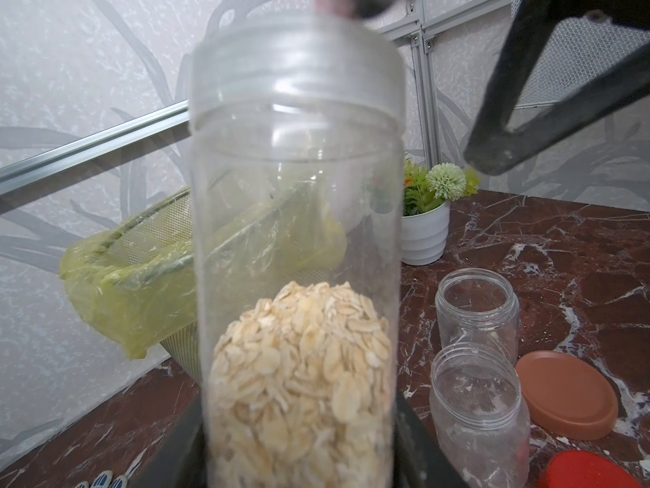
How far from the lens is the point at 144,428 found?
16.86 inches

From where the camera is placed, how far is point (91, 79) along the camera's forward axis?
41.1 centimetres

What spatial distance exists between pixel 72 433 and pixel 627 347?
2.740ft

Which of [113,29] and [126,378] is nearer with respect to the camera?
[113,29]

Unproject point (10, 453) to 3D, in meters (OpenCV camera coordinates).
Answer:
(-0.577, 0.359, 0.467)

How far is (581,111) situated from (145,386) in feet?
2.179

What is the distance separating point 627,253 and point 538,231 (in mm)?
117

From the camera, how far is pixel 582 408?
0.939 feet

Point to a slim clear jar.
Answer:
(297,190)

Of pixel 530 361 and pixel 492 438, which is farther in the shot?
pixel 530 361

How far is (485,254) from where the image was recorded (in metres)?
0.526

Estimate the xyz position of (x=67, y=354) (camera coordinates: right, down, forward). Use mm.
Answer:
(-483, 195, 484)

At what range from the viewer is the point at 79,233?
450mm

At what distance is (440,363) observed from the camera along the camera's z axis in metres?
0.250

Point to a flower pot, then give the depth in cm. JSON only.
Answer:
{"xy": [425, 236], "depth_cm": 50.3}

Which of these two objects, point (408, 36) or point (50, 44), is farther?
point (408, 36)

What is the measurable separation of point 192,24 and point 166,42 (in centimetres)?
5.6

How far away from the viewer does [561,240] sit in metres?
0.499

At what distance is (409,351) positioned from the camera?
0.410 m
